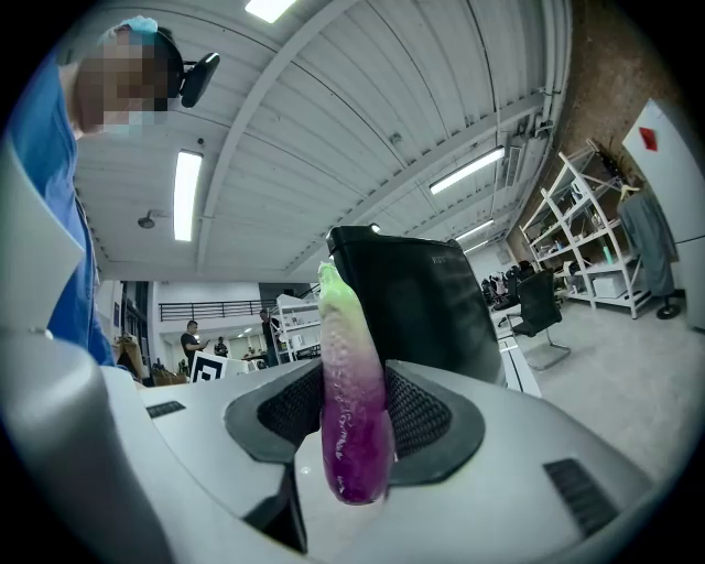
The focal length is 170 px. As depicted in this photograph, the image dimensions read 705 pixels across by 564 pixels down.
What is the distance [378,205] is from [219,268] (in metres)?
3.235

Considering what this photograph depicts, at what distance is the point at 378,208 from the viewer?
2.794 metres

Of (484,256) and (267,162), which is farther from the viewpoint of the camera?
(484,256)

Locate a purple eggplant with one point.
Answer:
[354, 409]

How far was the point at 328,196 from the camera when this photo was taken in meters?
2.202

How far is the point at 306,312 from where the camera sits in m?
3.784

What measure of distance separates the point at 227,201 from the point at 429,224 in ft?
12.958

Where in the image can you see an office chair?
(540,311)

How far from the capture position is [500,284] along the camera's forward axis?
14.120 feet

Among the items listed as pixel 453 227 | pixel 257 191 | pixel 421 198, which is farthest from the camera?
pixel 453 227

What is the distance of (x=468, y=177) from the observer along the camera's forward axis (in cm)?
244.6

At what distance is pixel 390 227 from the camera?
3552 millimetres

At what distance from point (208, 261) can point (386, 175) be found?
3.376 meters

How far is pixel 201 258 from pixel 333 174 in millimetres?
2400

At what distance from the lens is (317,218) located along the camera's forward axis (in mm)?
2595

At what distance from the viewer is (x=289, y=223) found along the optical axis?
8.057ft

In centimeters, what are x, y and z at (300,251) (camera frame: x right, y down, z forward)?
(-117.9, -59.6, 337.8)

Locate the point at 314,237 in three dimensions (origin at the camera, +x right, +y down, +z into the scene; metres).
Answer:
(-0.792, -0.810, 3.059)
